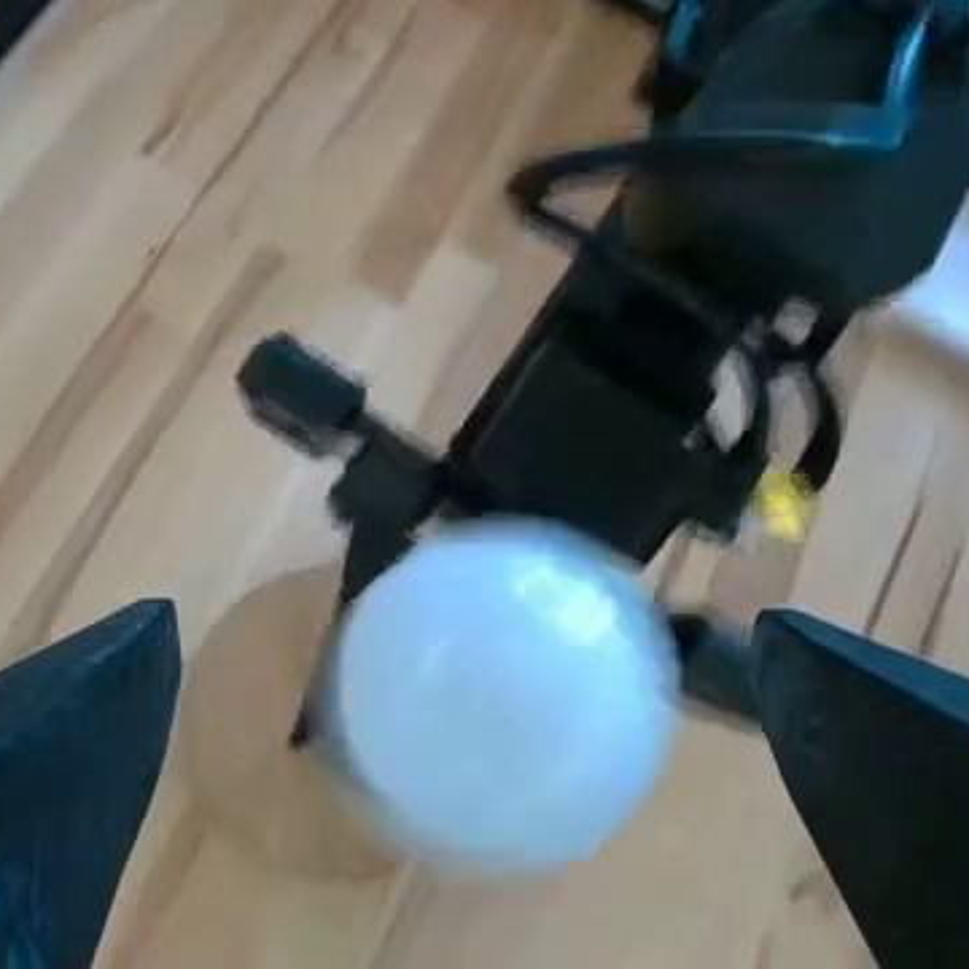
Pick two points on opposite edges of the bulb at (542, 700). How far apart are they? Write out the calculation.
Real size ≈ 6.1 cm
Endpoints: (334, 663), (673, 724)
Apparent size = √((673 − 334)² + (724 − 663)²) = 344 px
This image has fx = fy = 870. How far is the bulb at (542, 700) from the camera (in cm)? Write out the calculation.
Depth = focal length × real size / apparent size = 870 × 6.1 / 344 = 15.4 cm
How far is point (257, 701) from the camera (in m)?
0.426
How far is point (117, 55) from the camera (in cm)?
51.8
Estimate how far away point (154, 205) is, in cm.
49.6
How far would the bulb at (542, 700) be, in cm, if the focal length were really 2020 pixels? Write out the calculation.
Depth = focal length × real size / apparent size = 2020 × 6.1 / 344 = 35.8 cm
